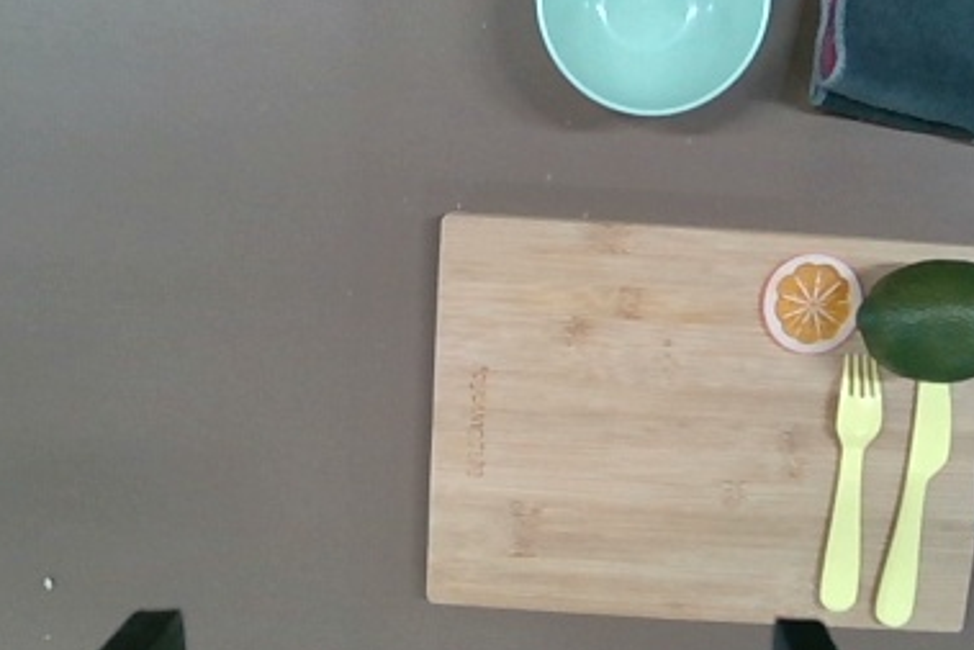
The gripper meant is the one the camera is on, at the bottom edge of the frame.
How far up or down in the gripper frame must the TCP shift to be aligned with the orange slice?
up 0.004m
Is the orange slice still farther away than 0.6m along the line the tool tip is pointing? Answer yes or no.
no
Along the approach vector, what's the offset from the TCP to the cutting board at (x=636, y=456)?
0.416m
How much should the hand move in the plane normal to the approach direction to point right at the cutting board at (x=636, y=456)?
right 0.063m, then down 0.094m
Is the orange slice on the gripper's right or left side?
right
